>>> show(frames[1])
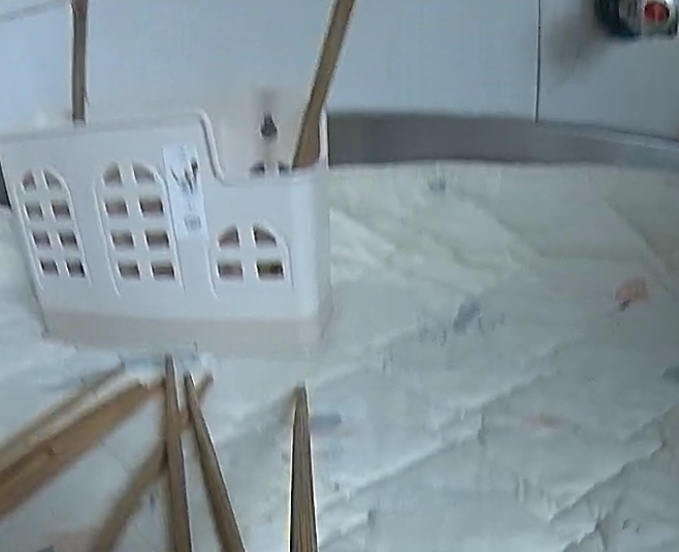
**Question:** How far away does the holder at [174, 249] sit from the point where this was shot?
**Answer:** ~34.2 cm

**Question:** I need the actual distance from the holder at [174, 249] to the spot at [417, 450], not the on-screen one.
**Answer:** ~16.9 cm

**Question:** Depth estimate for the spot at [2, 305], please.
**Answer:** ~44.2 cm

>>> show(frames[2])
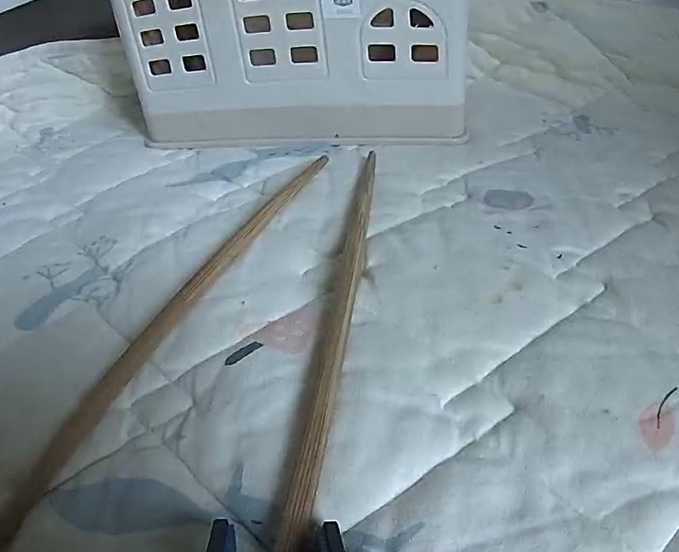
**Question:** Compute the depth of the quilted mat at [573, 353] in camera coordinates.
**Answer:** ~16.2 cm

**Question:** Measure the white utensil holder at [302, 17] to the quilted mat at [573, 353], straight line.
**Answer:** ~20.2 cm

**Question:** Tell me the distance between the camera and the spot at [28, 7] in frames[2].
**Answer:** ~35.2 cm

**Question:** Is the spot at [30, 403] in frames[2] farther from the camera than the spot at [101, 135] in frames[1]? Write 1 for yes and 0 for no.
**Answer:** 0

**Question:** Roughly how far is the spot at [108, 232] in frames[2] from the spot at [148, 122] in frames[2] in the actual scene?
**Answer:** ~10.3 cm

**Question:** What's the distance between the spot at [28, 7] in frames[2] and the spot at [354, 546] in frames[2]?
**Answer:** ~46.1 cm

